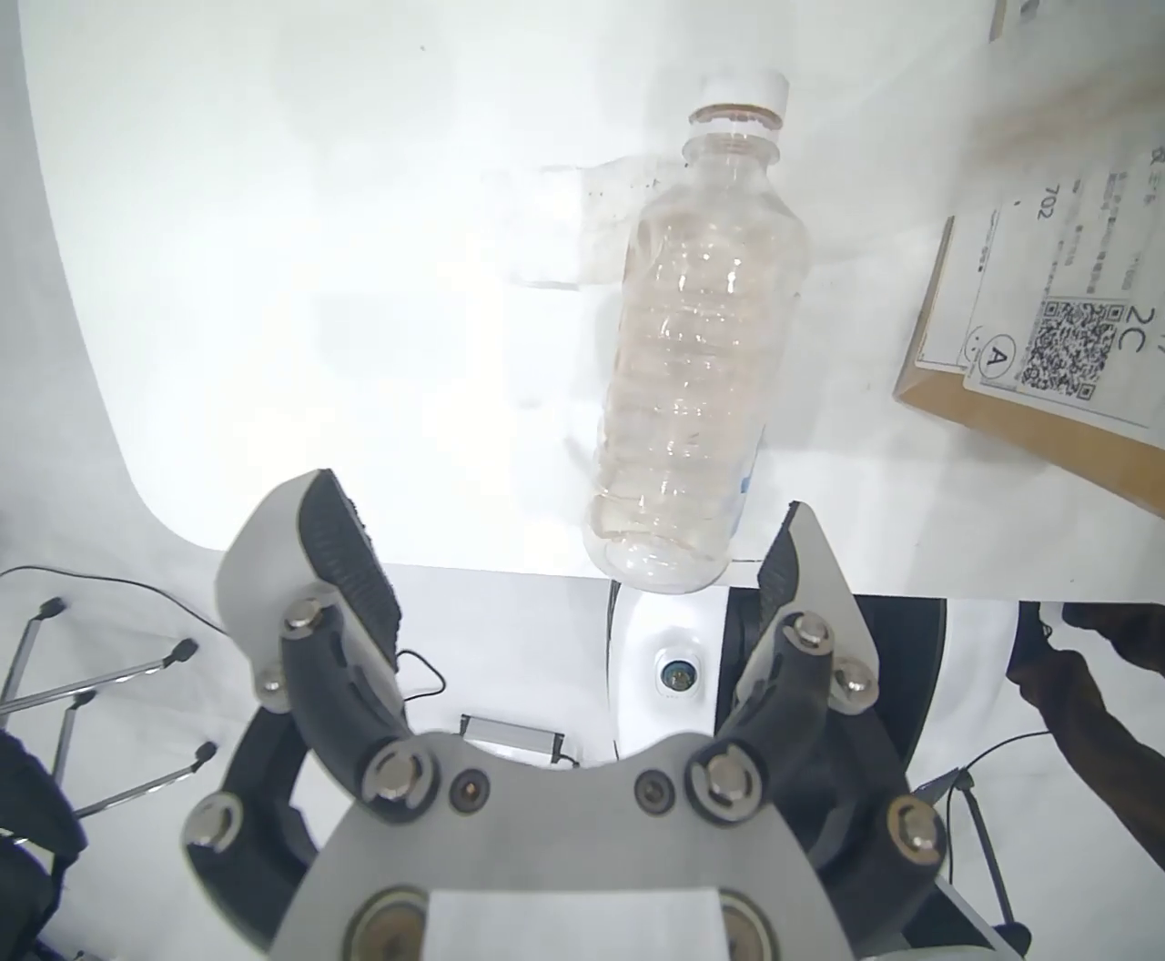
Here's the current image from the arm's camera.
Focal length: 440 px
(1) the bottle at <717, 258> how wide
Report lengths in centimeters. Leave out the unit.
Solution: 5.6
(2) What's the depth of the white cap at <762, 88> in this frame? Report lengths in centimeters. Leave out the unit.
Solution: 12.1
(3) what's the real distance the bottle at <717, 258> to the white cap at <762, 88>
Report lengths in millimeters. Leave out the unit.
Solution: 51
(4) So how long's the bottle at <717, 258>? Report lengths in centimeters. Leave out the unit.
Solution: 18.2
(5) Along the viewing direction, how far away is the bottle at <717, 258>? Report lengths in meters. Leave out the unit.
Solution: 0.131
